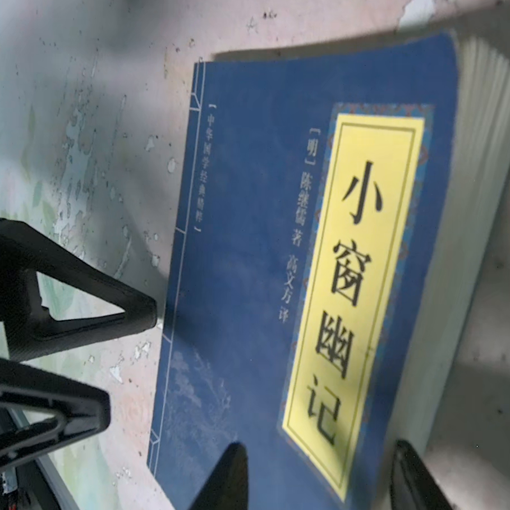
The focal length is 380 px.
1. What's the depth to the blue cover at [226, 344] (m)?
0.137
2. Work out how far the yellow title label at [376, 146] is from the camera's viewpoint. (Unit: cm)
9.4
